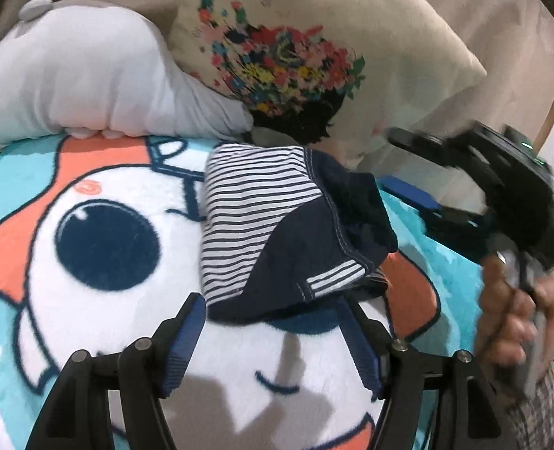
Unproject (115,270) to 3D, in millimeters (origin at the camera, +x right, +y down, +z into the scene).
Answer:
(-119, 32, 144)

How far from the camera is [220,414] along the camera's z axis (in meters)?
0.106

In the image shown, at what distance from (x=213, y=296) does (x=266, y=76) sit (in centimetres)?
21.0

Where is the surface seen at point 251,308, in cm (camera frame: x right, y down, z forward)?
(-1.5, 5.2, 14.0)

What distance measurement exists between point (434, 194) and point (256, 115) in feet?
1.397

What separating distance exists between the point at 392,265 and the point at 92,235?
30.6 centimetres

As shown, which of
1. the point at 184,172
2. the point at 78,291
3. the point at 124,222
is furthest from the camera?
the point at 184,172

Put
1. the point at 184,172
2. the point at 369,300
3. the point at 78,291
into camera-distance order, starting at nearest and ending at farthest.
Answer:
the point at 78,291 → the point at 369,300 → the point at 184,172

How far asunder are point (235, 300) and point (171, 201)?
0.389ft

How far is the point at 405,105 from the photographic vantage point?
234mm

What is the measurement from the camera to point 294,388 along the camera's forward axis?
13.1cm

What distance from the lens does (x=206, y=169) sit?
8.19 inches

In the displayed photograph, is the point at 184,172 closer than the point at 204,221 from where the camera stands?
No

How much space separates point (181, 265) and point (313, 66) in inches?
8.45

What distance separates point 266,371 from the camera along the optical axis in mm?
135

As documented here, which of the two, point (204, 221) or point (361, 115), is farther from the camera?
point (361, 115)

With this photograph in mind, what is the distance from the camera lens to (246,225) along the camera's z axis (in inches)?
6.71

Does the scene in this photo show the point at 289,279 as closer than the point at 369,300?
Yes

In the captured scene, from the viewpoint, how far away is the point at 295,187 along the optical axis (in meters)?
0.190

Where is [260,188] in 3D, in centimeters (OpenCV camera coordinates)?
(-1.3, -2.9, 18.7)

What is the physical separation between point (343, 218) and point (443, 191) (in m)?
0.424

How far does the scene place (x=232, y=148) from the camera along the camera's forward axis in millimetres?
216

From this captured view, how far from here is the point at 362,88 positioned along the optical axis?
210 millimetres
